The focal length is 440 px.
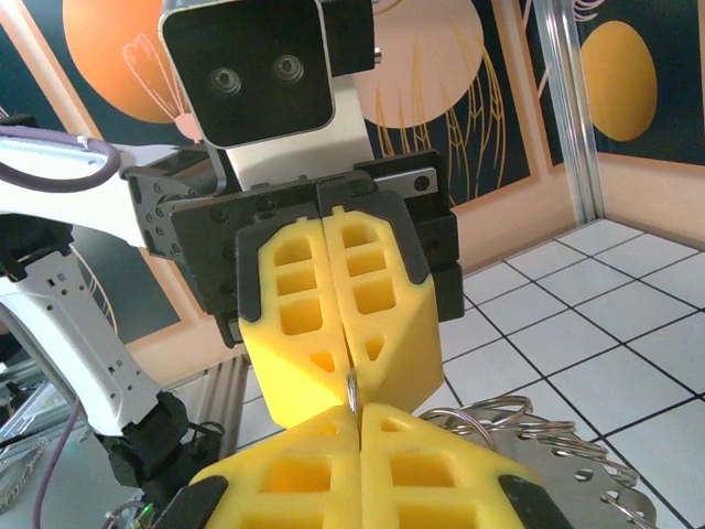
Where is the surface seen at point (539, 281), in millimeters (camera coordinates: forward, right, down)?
(684, 295, 20)

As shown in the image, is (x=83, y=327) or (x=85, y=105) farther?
(x=85, y=105)

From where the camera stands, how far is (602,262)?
66.3cm

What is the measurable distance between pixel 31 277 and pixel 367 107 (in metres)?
0.538

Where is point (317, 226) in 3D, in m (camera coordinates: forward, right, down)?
(0.131, -0.010, -0.013)

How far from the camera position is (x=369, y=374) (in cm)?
9.5

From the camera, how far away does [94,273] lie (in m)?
0.745

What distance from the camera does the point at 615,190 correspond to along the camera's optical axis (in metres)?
0.762

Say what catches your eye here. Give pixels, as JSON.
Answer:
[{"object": "shiny perforated metal plate", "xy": [573, 485]}]

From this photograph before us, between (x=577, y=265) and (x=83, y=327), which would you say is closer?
(x=83, y=327)

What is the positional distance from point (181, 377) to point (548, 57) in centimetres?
87.5

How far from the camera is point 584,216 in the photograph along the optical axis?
828 mm

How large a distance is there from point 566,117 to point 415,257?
2.559 ft

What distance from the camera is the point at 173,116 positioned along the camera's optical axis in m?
0.685

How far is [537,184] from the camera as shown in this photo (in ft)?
2.660

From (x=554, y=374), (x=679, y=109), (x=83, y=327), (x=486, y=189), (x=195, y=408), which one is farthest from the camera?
(x=486, y=189)

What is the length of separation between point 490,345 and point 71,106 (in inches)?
28.14

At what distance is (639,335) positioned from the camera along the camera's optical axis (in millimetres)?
505
